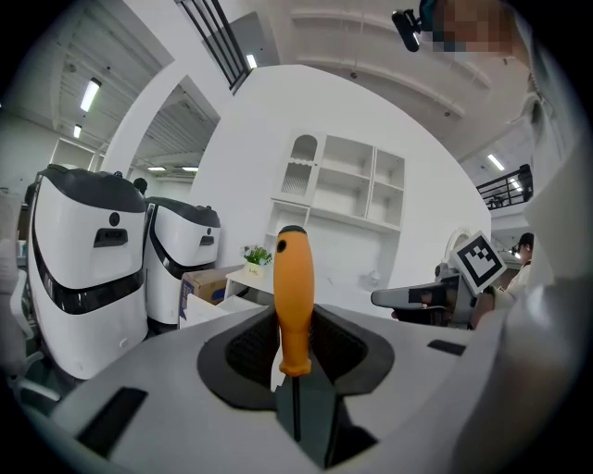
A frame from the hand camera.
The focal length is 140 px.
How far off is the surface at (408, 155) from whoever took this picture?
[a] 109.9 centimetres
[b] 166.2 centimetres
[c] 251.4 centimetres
a
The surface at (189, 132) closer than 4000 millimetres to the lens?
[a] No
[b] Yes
b
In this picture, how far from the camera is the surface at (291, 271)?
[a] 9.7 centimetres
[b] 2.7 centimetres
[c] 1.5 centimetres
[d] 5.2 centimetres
a
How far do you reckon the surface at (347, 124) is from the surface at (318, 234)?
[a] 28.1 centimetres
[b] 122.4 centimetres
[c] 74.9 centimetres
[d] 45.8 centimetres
b
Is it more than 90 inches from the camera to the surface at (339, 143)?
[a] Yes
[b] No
b
